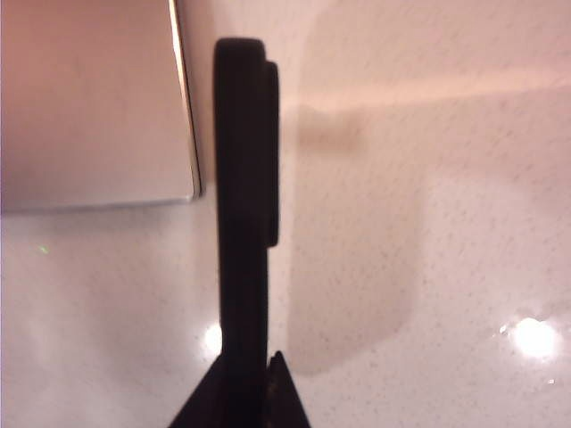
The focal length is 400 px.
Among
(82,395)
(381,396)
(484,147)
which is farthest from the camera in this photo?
(82,395)

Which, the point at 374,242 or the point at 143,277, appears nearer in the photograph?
the point at 374,242

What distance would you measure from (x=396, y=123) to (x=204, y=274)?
0.393 feet

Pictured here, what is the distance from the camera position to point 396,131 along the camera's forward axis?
184 mm

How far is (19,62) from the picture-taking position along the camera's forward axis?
19.4cm

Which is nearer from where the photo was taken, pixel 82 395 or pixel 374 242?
pixel 374 242

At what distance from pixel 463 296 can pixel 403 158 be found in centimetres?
7.0

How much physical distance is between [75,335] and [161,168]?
0.379ft

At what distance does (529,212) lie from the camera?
17.8cm

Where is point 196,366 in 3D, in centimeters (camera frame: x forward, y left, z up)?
(21.7, 5.0, -8.2)

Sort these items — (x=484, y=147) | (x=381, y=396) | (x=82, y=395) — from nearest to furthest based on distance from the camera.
(x=484, y=147) → (x=381, y=396) → (x=82, y=395)

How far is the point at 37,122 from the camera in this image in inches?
7.68

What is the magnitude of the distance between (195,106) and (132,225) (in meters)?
0.070

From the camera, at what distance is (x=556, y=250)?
0.179 meters

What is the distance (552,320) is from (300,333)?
0.116 m

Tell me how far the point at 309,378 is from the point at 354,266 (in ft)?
0.210

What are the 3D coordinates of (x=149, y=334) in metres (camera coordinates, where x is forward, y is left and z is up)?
(0.220, 0.076, -0.066)

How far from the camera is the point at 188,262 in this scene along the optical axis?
0.688ft

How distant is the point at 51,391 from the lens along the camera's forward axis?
236mm

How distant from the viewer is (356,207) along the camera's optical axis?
191 mm

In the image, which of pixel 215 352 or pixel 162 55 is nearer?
pixel 162 55

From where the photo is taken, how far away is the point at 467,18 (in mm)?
173

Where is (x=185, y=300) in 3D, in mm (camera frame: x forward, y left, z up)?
(213, 55, -46)
